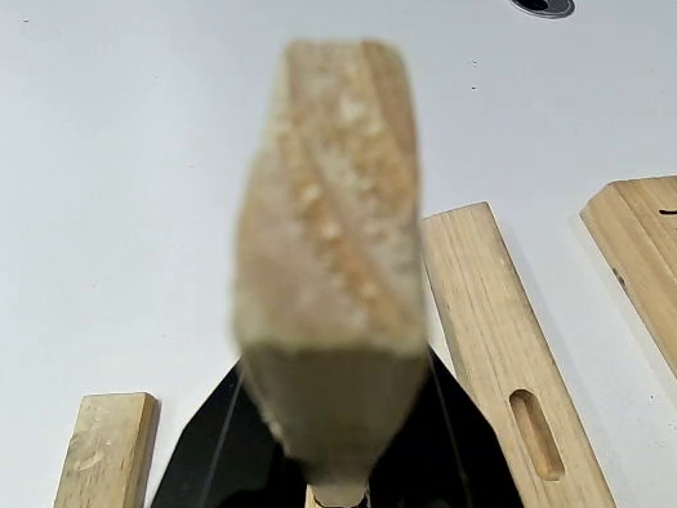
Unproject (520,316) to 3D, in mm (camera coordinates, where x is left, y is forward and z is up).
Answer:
(-78, 165, -27)

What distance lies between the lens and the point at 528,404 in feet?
0.48

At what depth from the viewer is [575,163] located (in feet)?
0.81

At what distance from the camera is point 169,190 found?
230 mm

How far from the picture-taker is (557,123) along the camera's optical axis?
26.9cm

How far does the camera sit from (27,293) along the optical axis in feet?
0.63

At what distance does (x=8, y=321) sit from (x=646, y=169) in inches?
14.25

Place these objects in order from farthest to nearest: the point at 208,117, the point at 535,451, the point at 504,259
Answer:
the point at 208,117, the point at 504,259, the point at 535,451

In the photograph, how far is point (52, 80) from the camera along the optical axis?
0.928ft

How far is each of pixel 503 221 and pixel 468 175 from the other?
0.04 m

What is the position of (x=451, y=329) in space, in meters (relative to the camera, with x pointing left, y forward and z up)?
(-0.049, 0.166, -0.033)

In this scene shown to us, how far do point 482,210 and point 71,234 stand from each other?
0.700ft

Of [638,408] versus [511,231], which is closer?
[638,408]

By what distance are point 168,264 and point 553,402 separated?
0.608 feet

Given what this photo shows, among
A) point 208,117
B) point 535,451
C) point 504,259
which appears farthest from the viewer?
point 208,117

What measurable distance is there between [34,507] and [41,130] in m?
0.22

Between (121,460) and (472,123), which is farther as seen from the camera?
(472,123)

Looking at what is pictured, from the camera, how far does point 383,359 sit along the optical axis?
5.1 centimetres

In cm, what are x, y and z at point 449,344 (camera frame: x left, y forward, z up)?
(-4.9, 17.0, -4.0)

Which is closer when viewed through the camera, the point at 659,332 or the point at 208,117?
the point at 659,332

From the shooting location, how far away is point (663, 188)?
0.20m

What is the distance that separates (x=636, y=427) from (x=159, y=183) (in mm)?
267

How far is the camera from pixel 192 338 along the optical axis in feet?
0.59
